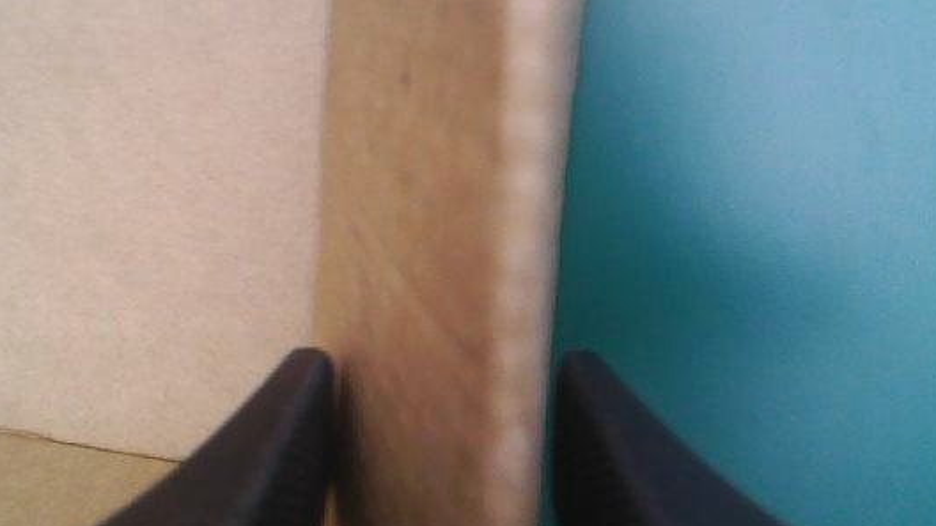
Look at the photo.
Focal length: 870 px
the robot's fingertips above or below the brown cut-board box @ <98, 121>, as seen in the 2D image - Below.
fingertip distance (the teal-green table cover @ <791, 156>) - 8.5 centimetres.
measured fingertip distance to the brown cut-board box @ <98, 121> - 11.0 centimetres.
